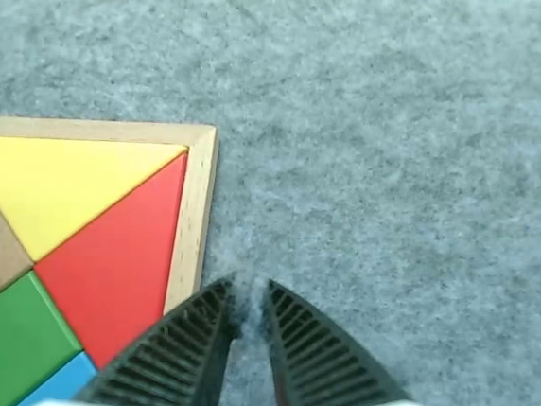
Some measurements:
camera to the red triangle seen at (120, 260) distance pls
Answer in cm. A rough figure will do.
Answer:
Close to 15 cm.
Ranking pixel (58, 372) and pixel (428, 14) by distance from the camera, which comes out farther?
Answer:
Farther: pixel (428, 14)
How distant is pixel (528, 213) from the red triangle seen at (120, 260)? Answer in cm. A rough figure will do.
Answer:
approx 15 cm
what depth is pixel (528, 213) at
Answer in cm. A rough figure will do.
Answer:
I'd estimate 16 cm.
Which is the more faraway one, pixel (378, 89) or pixel (442, 354)?
Answer:
It would be pixel (378, 89).
So how far away from us is pixel (324, 188) in this picture? Answer in cm. A rough figure will do.
Answer:
Around 17 cm.
Depth of pixel (386, 177) from the viewer? Answer in cm. A rough figure will do.
Answer:
About 17 cm from the camera.
Length of the straight line joining pixel (386, 177) and pixel (378, 89)? Answer in cm. A rough figure will do.
Answer:
Looks like 4 cm.
